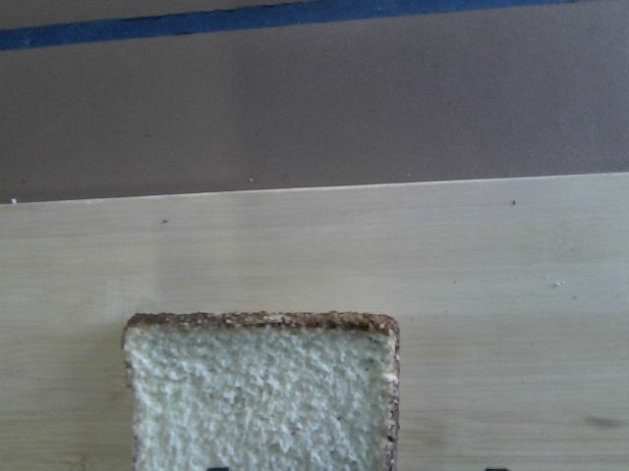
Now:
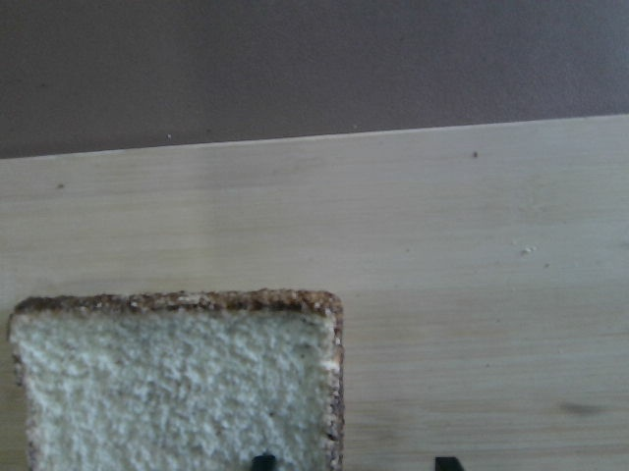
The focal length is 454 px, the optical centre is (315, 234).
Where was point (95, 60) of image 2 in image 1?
[191, 116]
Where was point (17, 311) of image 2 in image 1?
[130, 325]
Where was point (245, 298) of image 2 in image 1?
[319, 318]
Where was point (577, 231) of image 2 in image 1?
[600, 268]
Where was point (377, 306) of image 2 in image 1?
[429, 329]
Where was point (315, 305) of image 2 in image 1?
[381, 326]
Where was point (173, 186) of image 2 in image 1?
[258, 224]
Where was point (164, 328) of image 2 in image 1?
[252, 341]
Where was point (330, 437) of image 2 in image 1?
[390, 438]
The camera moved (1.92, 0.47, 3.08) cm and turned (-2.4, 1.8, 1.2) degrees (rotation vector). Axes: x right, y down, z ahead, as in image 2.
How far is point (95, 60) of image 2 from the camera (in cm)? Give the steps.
In image 1: (191, 116)
Lens distortion: small
Without the rotation = (191, 116) rotated by (2.4, -1.8, -1.2) degrees = (171, 97)
Parallax in x = 171 − 95 = 76 px
Pixels from centre = 171 − 315 = -144 px
Depth = (focal length × move right − pixels from centre × move ahead) / parallax = (454 × 1.92 − (-144) × 3.08) / 76 = (871.68 − (-443.52)) / 76 = 1315.2 / 76 = 17.3 cm
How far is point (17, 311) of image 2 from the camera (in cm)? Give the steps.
In image 1: (130, 325)
Lens distortion: small
Without the rotation = (130, 325) rotated by (2.4, -1.8, -1.2) degrees = (116, 310)
Parallax in x = 116 − 17 = 99 px
Pixels from centre = 116 − 315 = -199 px
Depth = (focal length × move right − pixels from centre × move ahead) / parallax = (454 × 1.92 − (-199) × 3.08) / 99 = (871.68 − (-612.92)) / 99 = 1484.6 / 99 = 15.0 cm
